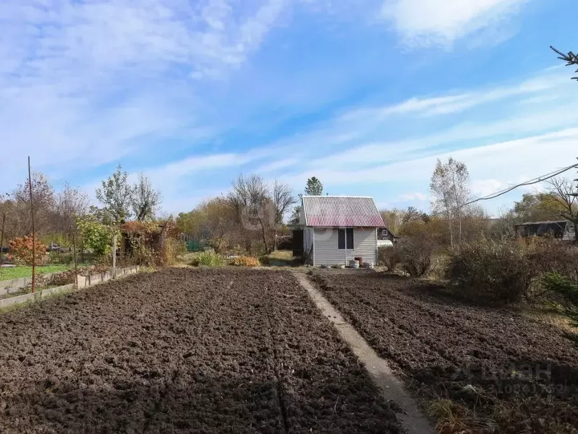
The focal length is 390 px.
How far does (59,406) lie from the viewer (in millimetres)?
3454

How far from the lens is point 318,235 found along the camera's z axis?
2013cm

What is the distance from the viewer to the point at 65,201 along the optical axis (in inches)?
1147

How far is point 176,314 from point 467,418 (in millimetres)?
5700

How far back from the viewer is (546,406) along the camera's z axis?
319cm

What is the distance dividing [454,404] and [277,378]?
178cm

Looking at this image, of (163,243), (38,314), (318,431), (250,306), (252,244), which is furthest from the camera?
(252,244)

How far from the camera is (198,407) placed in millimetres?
3485

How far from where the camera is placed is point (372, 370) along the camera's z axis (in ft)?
15.3

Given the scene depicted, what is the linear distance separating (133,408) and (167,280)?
377 inches

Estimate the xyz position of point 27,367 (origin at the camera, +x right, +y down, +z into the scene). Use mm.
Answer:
(-2967, 1705, 4435)

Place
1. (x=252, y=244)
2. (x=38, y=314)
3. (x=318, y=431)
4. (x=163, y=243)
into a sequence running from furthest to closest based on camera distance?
(x=252, y=244) → (x=163, y=243) → (x=38, y=314) → (x=318, y=431)

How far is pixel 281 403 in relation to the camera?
3.62 metres

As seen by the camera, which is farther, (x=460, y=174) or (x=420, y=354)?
(x=460, y=174)

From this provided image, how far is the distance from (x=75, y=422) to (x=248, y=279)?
10.6m

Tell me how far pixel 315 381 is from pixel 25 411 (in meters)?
2.69

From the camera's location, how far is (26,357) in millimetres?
4735

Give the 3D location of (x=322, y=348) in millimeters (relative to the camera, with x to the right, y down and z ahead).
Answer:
(461, 1827, 5380)

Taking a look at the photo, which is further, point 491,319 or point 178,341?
point 491,319

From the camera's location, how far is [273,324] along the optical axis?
22.2 ft

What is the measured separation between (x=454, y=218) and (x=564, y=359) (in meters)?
23.2

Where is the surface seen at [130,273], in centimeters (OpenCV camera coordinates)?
(-576, 207, 1415)

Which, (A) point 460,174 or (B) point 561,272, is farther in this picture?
(A) point 460,174
